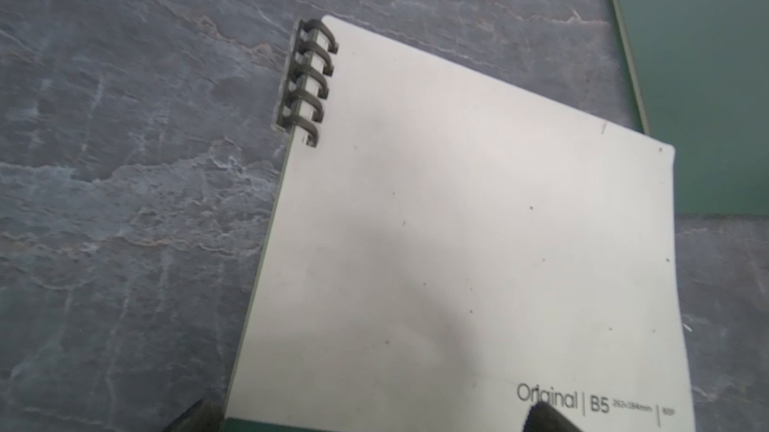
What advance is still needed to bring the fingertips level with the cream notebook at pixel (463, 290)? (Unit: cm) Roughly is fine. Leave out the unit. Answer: 4
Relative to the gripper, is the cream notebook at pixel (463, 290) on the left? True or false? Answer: False
